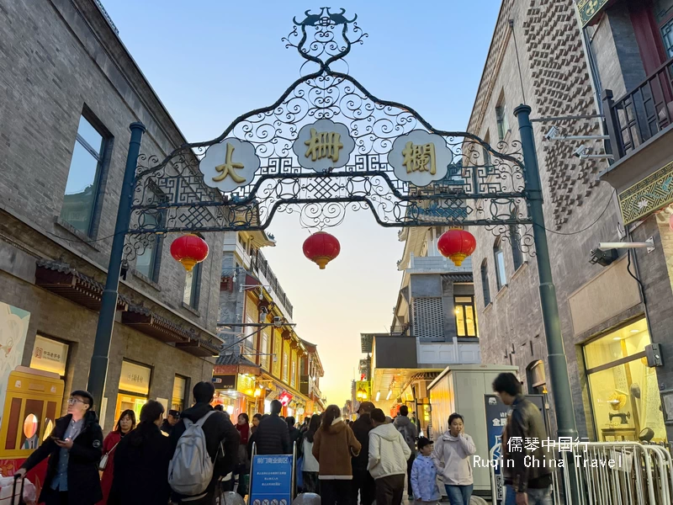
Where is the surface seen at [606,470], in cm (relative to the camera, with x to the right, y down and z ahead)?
(328, 265, 591)

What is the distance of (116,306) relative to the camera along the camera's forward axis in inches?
332

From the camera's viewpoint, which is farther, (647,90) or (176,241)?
(176,241)

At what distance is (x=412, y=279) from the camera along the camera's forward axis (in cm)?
2492

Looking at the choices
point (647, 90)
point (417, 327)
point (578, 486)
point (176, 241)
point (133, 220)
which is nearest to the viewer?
point (578, 486)

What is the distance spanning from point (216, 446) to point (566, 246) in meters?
8.50

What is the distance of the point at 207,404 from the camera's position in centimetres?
466

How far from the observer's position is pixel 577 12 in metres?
9.02

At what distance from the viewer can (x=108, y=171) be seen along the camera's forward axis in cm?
1117

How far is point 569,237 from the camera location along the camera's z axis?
10148mm

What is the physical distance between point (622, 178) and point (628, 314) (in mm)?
2144

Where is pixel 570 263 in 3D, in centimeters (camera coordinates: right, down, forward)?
(482, 22, 1004)

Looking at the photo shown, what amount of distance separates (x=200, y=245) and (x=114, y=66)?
223 inches

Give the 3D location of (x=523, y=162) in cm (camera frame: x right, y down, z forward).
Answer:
(307, -147, 800)

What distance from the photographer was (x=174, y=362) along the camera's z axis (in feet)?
47.7

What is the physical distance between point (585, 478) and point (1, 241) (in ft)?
29.6

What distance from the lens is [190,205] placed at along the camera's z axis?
8062mm

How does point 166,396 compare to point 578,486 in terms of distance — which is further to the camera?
point 166,396

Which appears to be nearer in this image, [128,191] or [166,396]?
[128,191]

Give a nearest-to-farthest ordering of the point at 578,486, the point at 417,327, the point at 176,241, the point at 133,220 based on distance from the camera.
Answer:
the point at 578,486, the point at 176,241, the point at 133,220, the point at 417,327

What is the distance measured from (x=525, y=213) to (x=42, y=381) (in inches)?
450

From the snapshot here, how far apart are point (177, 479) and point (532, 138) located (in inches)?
269

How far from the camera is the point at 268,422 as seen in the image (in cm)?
866
